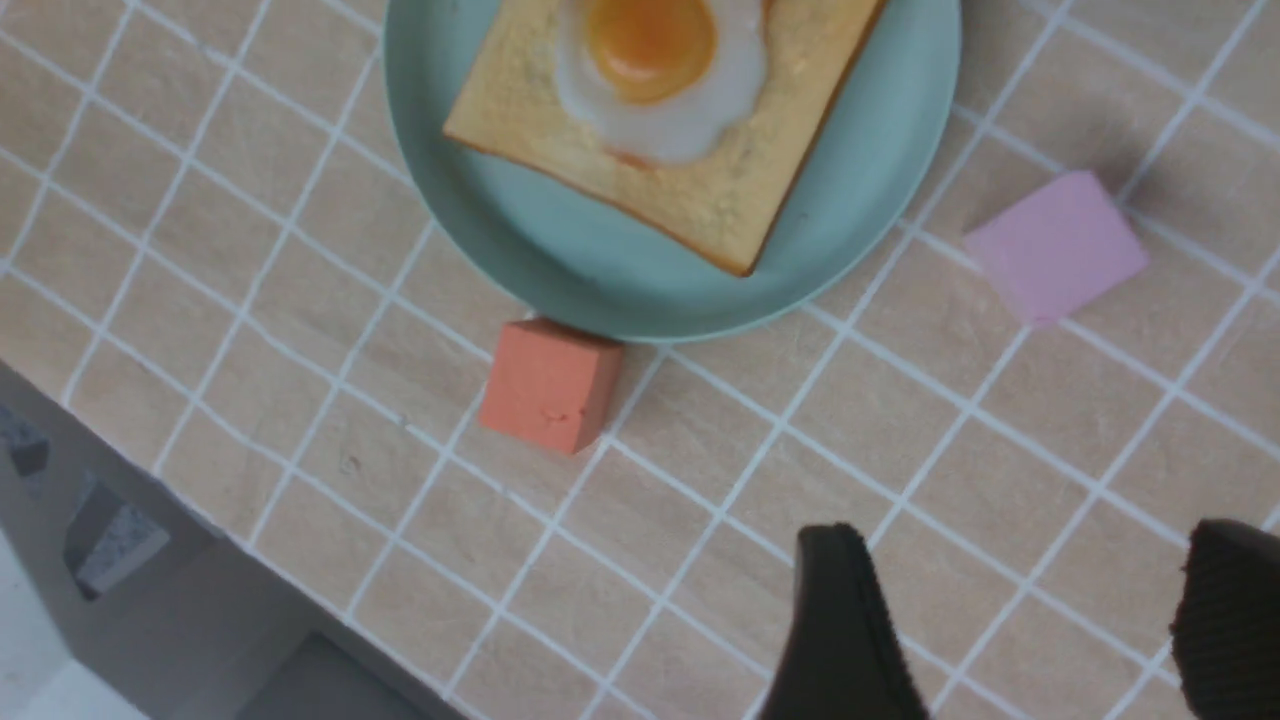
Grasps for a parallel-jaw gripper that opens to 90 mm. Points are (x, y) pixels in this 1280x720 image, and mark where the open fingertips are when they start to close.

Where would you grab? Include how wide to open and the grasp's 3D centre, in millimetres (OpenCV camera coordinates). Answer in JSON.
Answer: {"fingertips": [[958, 303], [1127, 195]], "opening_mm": 59, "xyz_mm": [119, -39, 285]}

